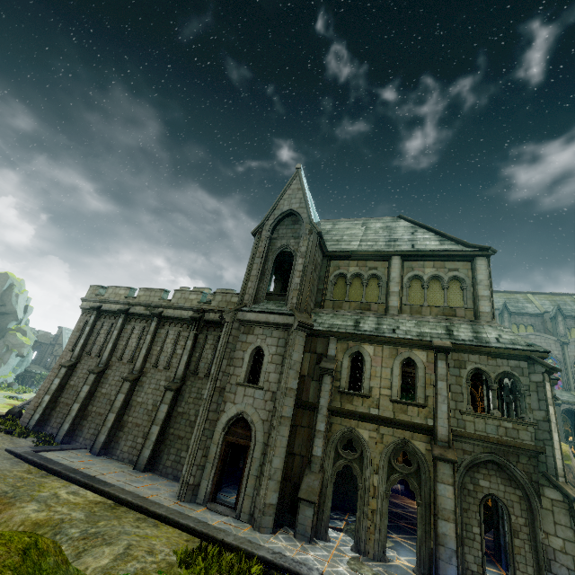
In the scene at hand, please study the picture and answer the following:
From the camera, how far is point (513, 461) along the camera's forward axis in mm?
10594

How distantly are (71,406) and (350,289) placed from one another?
88.0ft

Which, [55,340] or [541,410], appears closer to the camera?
[541,410]

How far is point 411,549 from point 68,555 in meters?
12.8

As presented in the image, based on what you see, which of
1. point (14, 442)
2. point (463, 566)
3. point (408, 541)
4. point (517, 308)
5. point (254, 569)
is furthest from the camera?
point (517, 308)

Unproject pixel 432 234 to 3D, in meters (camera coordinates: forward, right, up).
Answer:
(18.75, 9.46, 3.49)

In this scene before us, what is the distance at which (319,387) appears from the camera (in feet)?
45.1

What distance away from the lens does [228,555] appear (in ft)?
28.3

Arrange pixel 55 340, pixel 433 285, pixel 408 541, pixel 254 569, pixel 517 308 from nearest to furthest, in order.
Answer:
pixel 254 569
pixel 408 541
pixel 433 285
pixel 517 308
pixel 55 340

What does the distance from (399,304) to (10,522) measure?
17.5 meters

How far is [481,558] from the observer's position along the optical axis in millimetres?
10016

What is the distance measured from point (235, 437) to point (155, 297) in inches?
491

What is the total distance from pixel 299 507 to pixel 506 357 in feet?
34.3

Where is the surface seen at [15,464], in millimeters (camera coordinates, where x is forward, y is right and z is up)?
(13000, -12289, -8023)

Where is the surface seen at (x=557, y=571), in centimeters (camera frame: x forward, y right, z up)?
(908, 852, -898)

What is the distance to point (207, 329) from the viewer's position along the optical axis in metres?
18.8

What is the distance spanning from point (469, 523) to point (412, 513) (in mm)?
9420

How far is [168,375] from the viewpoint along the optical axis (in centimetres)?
1828

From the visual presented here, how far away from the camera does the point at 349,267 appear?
17.7 m

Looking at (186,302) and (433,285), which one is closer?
(186,302)

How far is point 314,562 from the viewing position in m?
9.53

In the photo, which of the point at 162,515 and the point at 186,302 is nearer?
the point at 162,515

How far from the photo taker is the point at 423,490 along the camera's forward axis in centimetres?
1110
